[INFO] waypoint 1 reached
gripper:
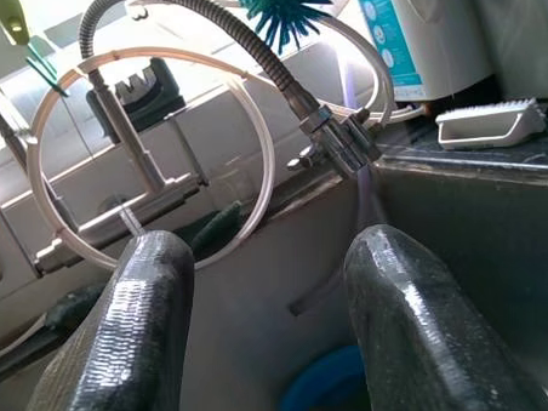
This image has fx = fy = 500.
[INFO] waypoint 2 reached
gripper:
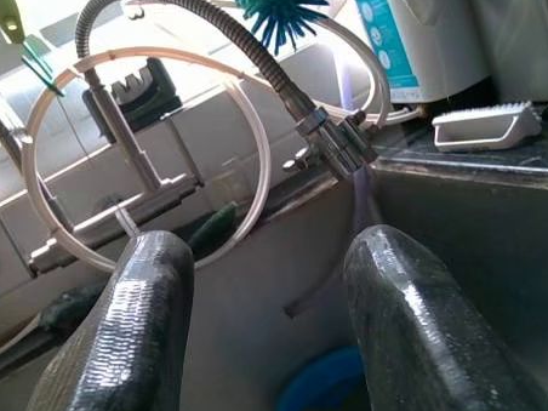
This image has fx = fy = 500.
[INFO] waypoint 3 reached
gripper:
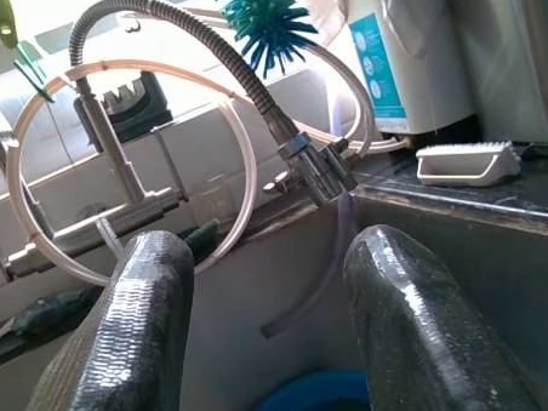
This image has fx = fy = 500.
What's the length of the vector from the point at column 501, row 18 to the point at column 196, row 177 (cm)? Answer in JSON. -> {"value_cm": 30.1}
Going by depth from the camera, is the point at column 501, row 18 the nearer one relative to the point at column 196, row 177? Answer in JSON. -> {"value": true}
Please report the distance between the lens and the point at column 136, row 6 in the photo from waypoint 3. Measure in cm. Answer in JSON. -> {"value_cm": 37.4}
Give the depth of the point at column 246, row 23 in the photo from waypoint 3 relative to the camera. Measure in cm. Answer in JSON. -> {"value_cm": 35.3}
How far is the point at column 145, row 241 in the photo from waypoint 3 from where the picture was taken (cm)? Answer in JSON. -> {"value_cm": 9.1}
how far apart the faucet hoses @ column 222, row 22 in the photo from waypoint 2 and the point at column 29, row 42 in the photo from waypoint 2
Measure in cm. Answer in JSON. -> {"value_cm": 19.9}
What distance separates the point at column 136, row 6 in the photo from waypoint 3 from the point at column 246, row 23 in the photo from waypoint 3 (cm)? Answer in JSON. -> {"value_cm": 9.3}
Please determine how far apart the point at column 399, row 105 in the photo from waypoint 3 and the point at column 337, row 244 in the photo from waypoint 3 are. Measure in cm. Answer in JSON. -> {"value_cm": 15.3}
